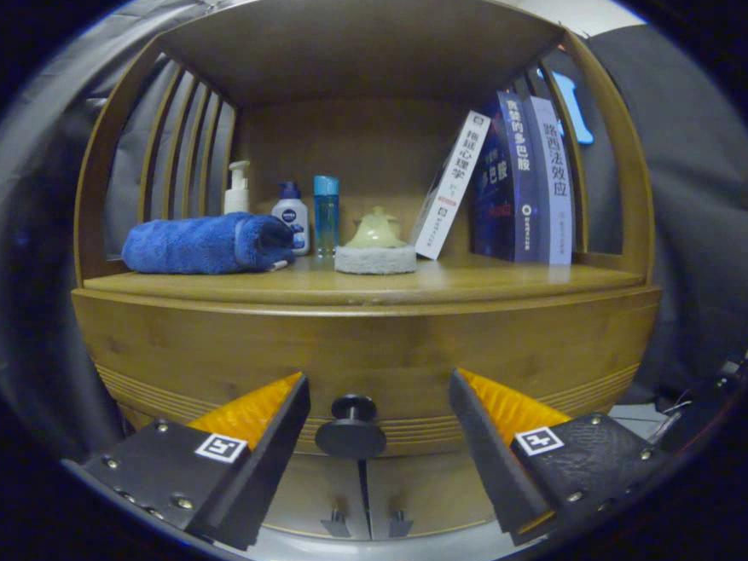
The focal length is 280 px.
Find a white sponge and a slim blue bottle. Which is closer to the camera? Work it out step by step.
White sponge: at (374, 260), depth: about 22.7 cm
Slim blue bottle: at (325, 185), depth: about 41.2 cm
Depths: 22.7 < 41.2
Closer to the camera: white sponge
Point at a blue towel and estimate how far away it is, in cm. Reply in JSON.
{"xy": [234, 243], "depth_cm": 22.4}
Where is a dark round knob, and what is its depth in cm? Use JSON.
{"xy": [351, 439], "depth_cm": 11.5}
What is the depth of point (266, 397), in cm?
11.3
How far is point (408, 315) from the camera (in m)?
0.15
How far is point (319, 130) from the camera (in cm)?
48.2
